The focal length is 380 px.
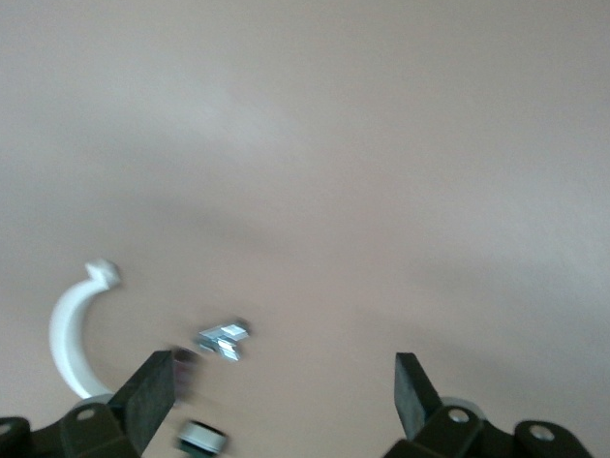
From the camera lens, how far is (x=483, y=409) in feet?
1.280

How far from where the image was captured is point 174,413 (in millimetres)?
455

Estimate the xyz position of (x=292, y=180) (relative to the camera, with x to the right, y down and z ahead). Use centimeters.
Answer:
(-1.3, -5.2, 40.5)

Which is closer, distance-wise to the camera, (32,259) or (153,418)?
(153,418)

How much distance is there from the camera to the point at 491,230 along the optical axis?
374 mm

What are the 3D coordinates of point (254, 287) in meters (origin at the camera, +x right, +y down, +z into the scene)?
(-0.057, 0.065, 0.423)

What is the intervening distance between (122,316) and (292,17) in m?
0.393

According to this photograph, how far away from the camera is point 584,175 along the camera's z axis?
354 mm

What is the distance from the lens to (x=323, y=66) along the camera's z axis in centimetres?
38.8

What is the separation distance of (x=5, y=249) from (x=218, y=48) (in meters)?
0.370

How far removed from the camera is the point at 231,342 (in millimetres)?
418

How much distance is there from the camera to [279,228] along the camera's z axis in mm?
412

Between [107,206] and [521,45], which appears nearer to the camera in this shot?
[521,45]

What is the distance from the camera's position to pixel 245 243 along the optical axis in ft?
1.378

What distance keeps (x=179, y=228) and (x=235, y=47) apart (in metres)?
0.208

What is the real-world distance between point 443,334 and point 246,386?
231 mm

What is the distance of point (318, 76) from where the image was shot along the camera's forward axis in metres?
0.390

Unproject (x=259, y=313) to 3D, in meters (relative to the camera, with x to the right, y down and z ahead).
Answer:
(-0.051, 0.095, 0.424)

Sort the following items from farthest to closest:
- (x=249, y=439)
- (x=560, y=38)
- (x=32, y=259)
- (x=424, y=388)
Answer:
1. (x=32, y=259)
2. (x=249, y=439)
3. (x=560, y=38)
4. (x=424, y=388)

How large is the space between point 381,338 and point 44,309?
1.383 ft

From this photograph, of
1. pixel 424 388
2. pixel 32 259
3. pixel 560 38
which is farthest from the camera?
pixel 32 259

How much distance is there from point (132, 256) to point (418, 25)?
1.319 ft
